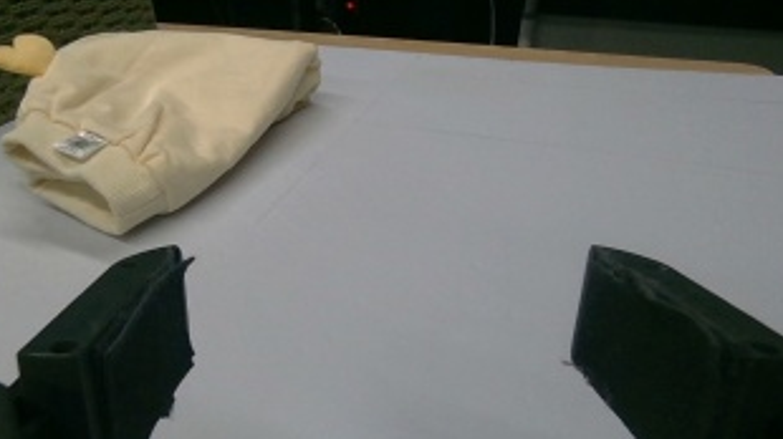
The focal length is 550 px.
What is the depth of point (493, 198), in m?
0.294
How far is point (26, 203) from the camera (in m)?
0.323
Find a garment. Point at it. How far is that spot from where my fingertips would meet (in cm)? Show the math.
Where the fingertips would meet: pixel (381, 294), depth: about 11.2 cm
Garment: pixel (162, 112), depth: about 32.2 cm
Forward = object depth - fingertip depth = 32.2 - 11.2 = 21.0 cm
Right of the fingertips: about -11.1 cm
Down from the fingertips: about -9.5 cm
Total distance = sqrt(forward^2 + right^2 + down^2) = sqrt(21.0^2 + (-11.1)^2 + (-9.5)^2) = 25.6 cm
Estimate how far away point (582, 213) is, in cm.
27.7
